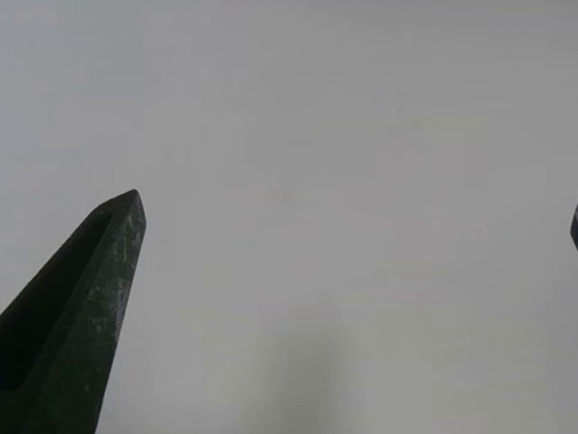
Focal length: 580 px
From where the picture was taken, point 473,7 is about 370 millimetres away.
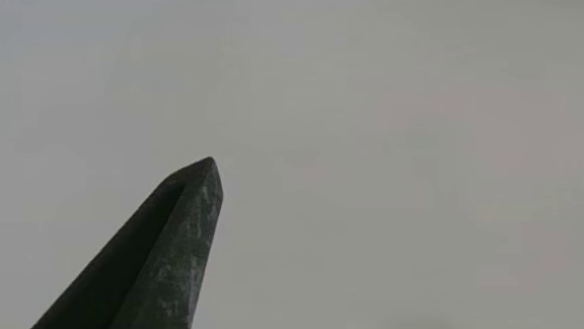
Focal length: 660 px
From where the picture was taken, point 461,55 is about 321 millimetres away.
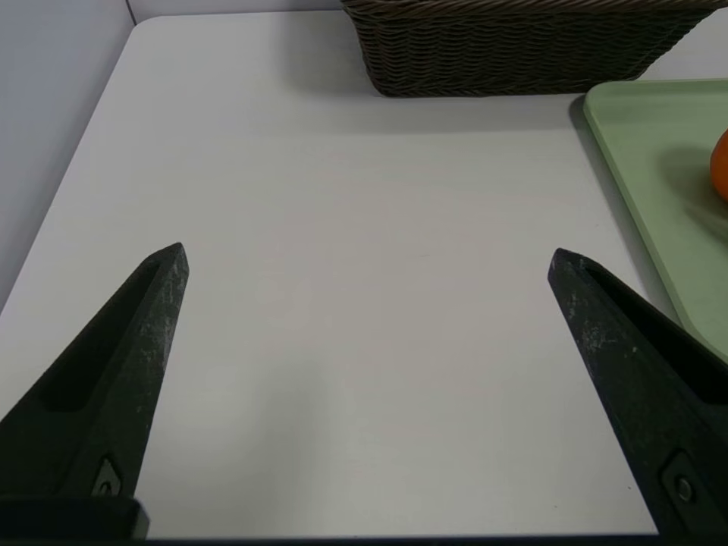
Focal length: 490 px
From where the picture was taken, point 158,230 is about 345 millimetres away.
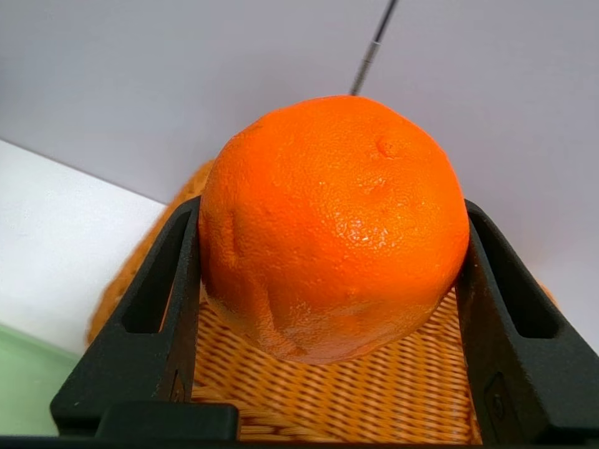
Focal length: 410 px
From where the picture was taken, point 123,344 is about 73 millimetres away.
